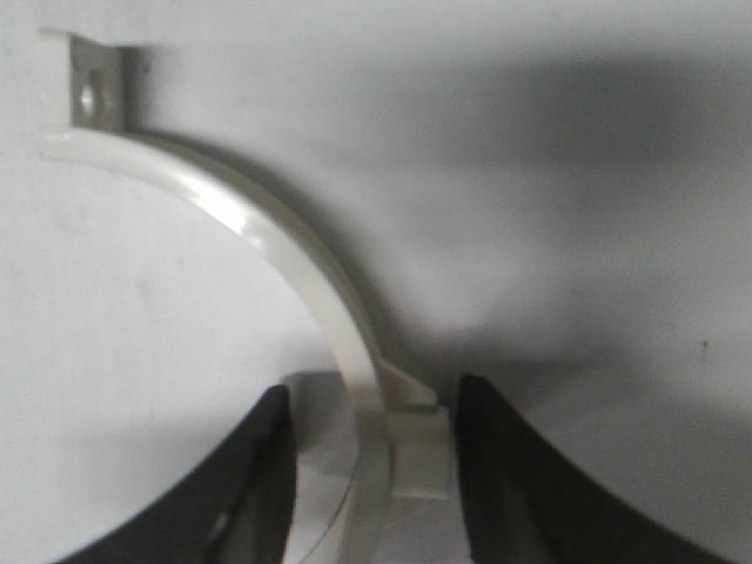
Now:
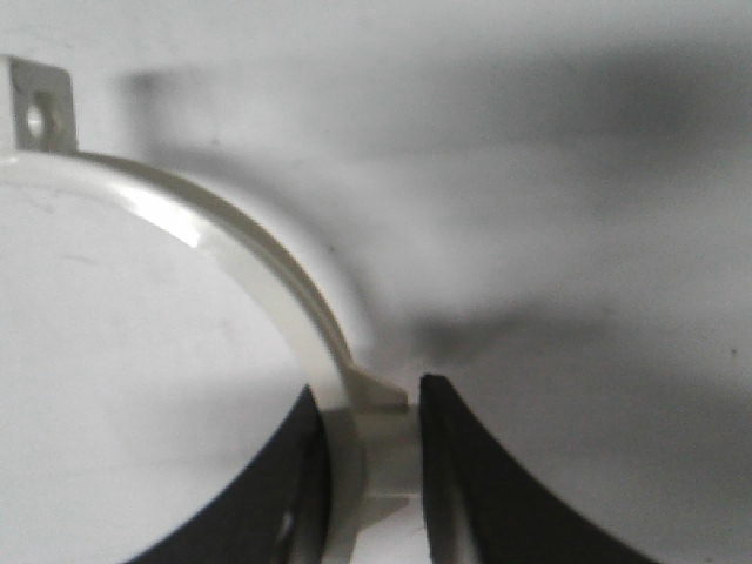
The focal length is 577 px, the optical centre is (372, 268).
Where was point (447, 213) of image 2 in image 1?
[391, 173]
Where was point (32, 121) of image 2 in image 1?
moved
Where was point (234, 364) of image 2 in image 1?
[144, 333]
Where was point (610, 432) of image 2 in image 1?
[555, 423]
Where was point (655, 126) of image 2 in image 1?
[620, 90]
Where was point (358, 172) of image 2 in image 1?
[294, 121]
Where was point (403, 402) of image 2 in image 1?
on the gripper
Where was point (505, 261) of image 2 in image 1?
[453, 231]
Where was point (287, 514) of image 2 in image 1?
on the gripper
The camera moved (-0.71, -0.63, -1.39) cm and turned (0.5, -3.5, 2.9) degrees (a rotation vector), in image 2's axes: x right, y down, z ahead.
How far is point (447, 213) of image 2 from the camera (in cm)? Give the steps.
In image 1: (391, 173)
Lens distortion: small
Without the rotation = (391, 173) rotated by (-0.5, 3.5, -2.9) degrees = (422, 176)
Parallax in y = 176 − 213 = -37 px
Pixels from centre = 176 − 268 = -92 px
Depth = (focal length × move down − pixels from centre × move ahead) ÷ parallax = (577 × (-0.63) − (-92) × (-1.39)) ÷ (-37) = (-363.51 − 127.88) ÷ (-37) = -491.39 ÷ (-37) = 13.3 cm
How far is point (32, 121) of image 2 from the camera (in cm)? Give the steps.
In image 1: it moved, so can't triangulate
Estimated depth ≈ 9.9 cm
